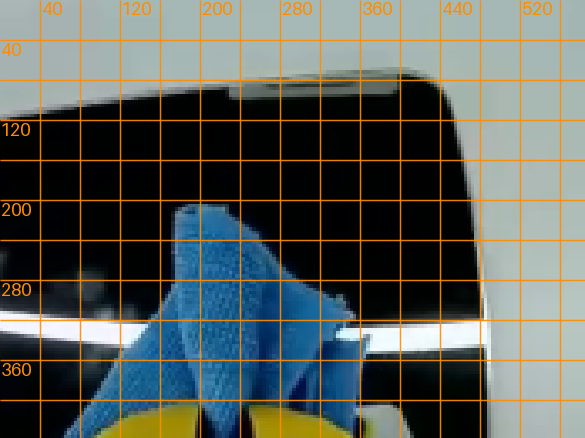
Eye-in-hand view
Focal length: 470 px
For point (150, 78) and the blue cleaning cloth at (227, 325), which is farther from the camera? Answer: point (150, 78)
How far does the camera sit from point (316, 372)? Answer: 11.9 centimetres
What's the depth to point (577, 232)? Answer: 14.9 centimetres
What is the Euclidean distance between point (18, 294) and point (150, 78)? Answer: 11.3 centimetres
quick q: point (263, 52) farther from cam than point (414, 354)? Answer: yes
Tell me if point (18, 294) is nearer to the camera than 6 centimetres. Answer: no
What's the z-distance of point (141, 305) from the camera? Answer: 15.0 centimetres
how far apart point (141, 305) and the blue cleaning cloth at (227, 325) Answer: 5.3 centimetres
